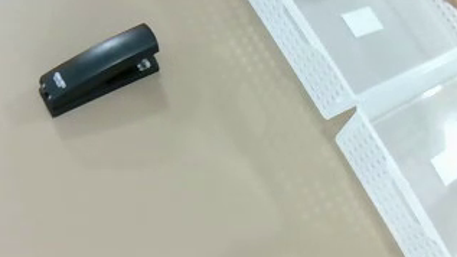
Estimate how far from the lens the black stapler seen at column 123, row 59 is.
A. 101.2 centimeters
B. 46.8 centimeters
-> B
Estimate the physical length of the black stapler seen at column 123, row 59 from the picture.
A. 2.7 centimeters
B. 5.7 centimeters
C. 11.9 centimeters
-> C
